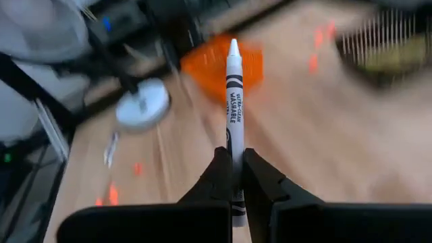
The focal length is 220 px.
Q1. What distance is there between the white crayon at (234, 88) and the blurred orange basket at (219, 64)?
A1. Roughly 418 millimetres

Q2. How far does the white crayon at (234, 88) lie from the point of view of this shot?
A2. Roughly 103 millimetres

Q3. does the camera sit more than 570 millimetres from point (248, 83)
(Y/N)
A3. N

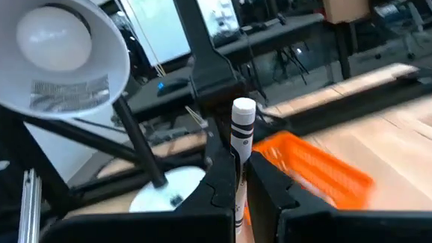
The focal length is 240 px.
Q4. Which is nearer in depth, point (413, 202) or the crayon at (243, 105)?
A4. The crayon at (243, 105)

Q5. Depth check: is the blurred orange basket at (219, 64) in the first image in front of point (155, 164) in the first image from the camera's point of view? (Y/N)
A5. N

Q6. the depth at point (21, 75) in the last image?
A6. Roughly 238 millimetres

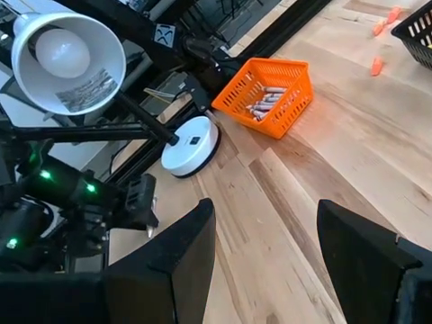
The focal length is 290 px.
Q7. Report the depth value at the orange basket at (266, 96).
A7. Roughly 504 millimetres

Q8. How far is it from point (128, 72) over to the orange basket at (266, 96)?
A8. Roughly 631 millimetres

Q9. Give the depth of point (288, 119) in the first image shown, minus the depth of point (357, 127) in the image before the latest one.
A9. -55 millimetres

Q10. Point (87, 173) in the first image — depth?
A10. Roughly 431 millimetres

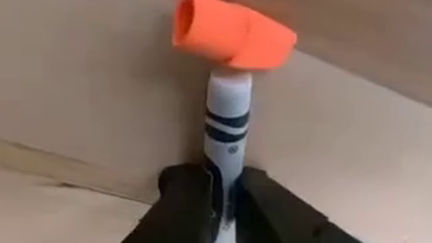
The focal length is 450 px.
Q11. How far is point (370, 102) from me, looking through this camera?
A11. Roughly 98 millimetres

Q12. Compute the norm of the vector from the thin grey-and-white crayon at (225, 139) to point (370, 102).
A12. Roughly 32 millimetres

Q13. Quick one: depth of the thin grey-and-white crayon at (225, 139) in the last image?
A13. Roughly 93 millimetres

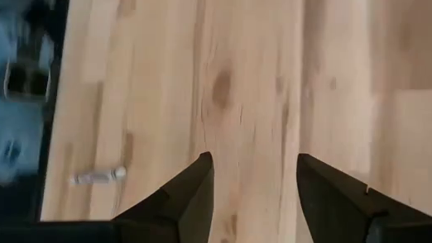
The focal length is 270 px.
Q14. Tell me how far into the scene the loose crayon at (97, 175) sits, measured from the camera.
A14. Roughly 293 millimetres

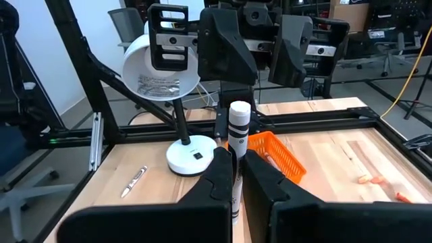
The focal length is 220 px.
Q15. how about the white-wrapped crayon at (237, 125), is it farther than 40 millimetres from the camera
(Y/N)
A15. Y

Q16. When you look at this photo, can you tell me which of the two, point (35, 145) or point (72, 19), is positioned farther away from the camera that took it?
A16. Point (35, 145)

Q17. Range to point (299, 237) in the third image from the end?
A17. Roughly 70 millimetres

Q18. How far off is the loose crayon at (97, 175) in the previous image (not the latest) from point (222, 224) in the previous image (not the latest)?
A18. Roughly 157 millimetres

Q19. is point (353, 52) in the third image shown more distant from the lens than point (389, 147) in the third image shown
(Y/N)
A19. Y

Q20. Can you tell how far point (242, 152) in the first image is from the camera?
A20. Roughly 98 millimetres

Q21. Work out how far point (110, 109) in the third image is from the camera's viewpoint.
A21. Roughly 1010 millimetres

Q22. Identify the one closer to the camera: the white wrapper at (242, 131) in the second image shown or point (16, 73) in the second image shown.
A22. The white wrapper at (242, 131) in the second image shown

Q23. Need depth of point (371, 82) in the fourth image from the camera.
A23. Roughly 95 millimetres

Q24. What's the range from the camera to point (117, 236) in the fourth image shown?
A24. Roughly 113 millimetres

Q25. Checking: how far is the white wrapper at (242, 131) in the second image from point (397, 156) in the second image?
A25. Roughly 303 millimetres

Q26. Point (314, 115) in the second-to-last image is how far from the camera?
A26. Roughly 178 millimetres

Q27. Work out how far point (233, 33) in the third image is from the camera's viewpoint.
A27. Roughly 3081 millimetres

